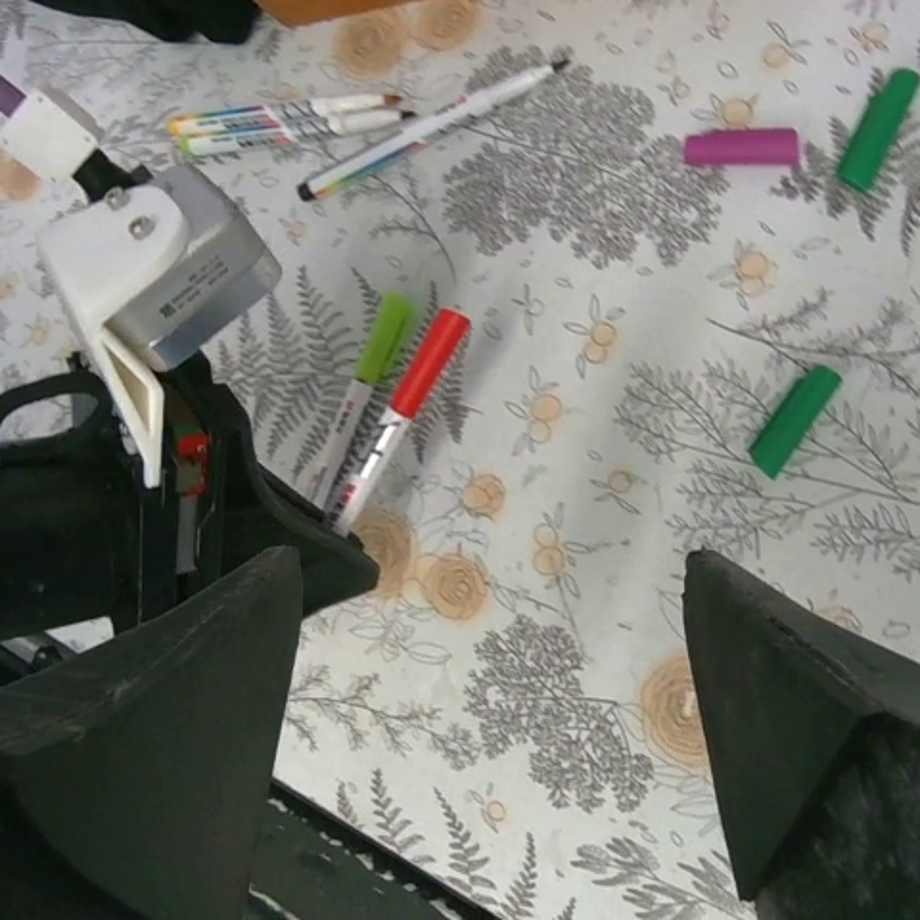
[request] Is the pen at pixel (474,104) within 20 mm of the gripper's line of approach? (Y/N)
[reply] N
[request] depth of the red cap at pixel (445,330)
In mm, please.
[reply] Roughly 294 mm
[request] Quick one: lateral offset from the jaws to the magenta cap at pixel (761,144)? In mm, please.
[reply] 95 mm right
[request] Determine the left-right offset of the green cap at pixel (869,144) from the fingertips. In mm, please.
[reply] 128 mm right
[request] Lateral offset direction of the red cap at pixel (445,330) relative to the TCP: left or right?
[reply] Left
